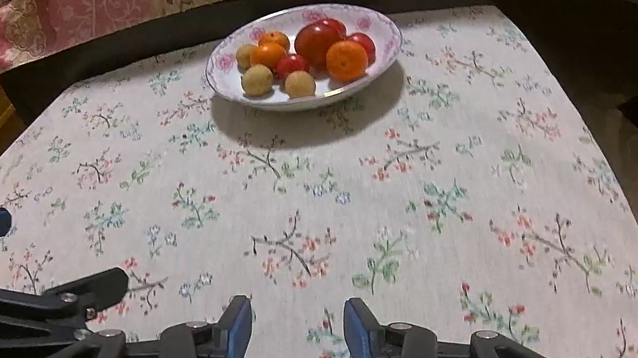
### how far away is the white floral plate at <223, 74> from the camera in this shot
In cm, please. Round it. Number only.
34

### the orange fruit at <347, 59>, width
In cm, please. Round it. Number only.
3

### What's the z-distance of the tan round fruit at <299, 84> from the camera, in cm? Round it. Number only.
30

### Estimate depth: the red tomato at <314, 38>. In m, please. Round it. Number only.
0.32

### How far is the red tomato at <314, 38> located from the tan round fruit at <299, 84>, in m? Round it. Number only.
0.05

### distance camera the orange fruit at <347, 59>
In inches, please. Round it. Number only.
12

